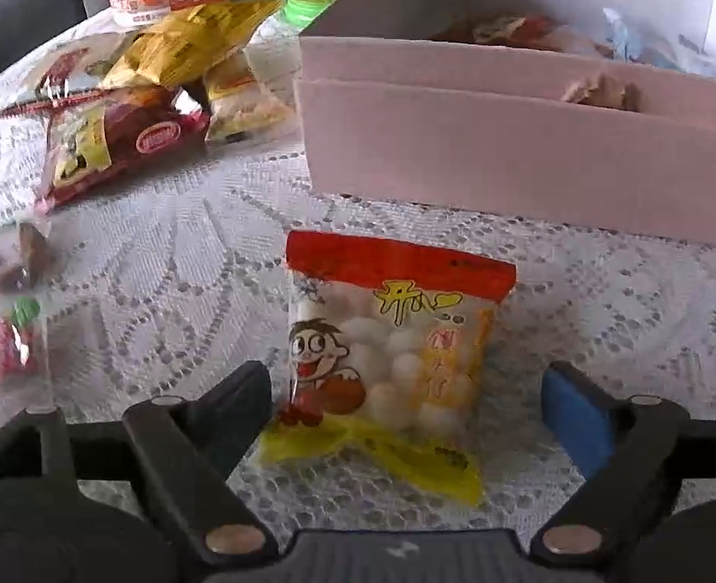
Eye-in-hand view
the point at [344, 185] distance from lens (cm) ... 22.5
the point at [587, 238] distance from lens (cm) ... 19.5
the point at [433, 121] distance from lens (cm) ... 19.9
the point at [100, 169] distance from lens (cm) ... 24.6
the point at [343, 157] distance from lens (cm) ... 21.8
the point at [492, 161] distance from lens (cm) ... 20.0
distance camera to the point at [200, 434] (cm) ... 9.6
